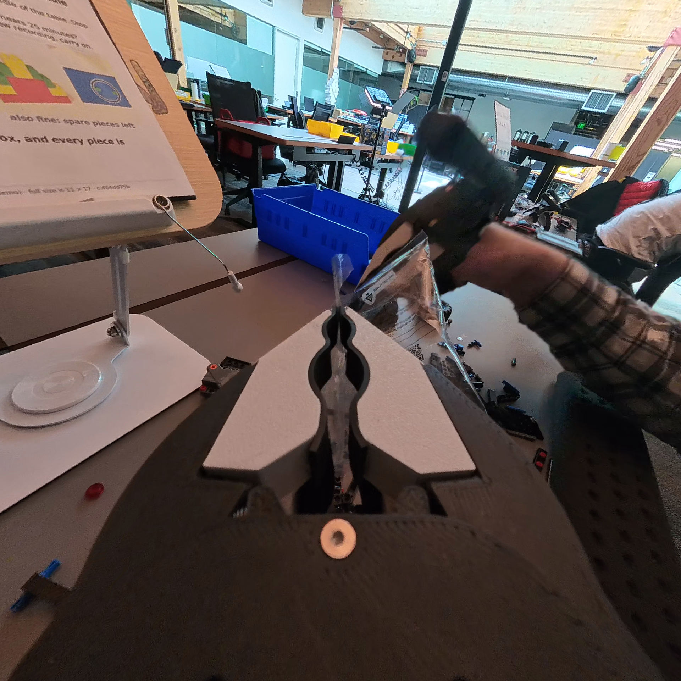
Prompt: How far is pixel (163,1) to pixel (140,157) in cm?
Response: 780.4 cm

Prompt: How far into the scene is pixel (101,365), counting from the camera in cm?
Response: 29.5 cm

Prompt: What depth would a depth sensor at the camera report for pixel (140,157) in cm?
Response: 21.7 cm

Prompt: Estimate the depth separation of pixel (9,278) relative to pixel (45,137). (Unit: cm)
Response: 20.4 cm

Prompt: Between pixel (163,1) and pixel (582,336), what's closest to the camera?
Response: pixel (582,336)

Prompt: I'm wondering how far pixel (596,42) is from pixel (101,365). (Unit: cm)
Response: 837.2 cm

